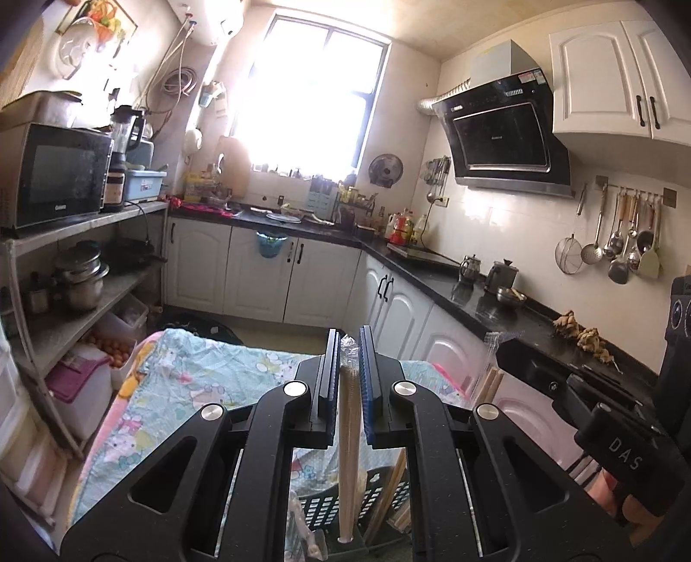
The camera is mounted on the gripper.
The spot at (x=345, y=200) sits 2.042 m from the camera.
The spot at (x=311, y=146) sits 2.002 m from the camera.
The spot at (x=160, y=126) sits 1.234 m from the camera.
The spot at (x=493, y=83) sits 0.860 m from the camera.
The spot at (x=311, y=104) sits 1.898 m from the camera.
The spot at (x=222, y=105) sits 1.594 m from the camera.
